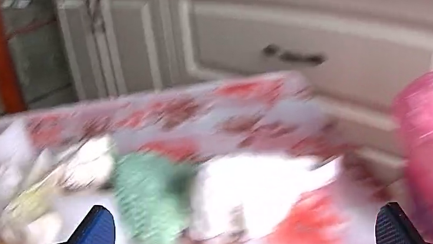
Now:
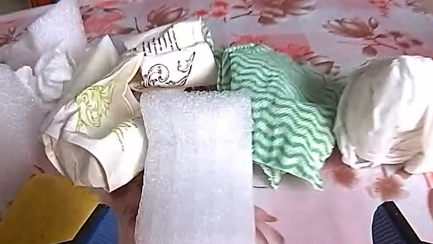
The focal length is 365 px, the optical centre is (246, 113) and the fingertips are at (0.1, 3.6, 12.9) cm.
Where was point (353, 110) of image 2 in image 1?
[194, 198]
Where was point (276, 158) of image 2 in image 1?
[137, 235]
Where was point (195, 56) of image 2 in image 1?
[99, 164]
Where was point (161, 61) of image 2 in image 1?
[76, 170]
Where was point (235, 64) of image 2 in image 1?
[120, 171]
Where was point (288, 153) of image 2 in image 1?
[146, 231]
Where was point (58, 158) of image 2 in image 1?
[7, 237]
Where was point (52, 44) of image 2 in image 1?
[8, 156]
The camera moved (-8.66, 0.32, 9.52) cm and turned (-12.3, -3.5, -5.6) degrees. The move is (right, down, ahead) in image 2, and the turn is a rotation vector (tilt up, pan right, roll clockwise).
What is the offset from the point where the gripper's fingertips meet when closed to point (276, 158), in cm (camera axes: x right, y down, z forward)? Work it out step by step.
Match in image 1: (137, 235)
Lens distortion: too large to triangulate
Estimated depth ≈ 18.7 cm
Right of the camera = (x - centre x) * depth / focal length = (276 - 246) * 18.7 / 365 = 1.5 cm
Down from the camera = (y - centre y) * depth / focal length = (158 - 113) * 18.7 / 365 = 2.3 cm
From the fingertips = (right, down, depth) - fingertips = (1.5, 2.3, 18.7) - (0.1, 3.6, 12.9) = (1.4, -1.3, 5.8) cm
Is that point where the fingertips would close? no
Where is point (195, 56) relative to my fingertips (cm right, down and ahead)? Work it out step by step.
Match in image 1: (99, 164)
Lens distortion: too large to triangulate
Estimated depth ≈ 23.7 cm
Right of the camera = (x - centre x) * depth / focal length = (195 - 246) * 23.7 / 365 = -3.3 cm
Down from the camera = (y - centre y) * depth / focal length = (56 - 113) * 23.7 / 365 = -3.7 cm
From the fingertips = (right, down, depth) - fingertips = (-3.3, -3.7, 23.7) - (0.1, 3.6, 12.9) = (-3.4, -7.3, 10.8) cm
Is that point where the fingertips would close? no
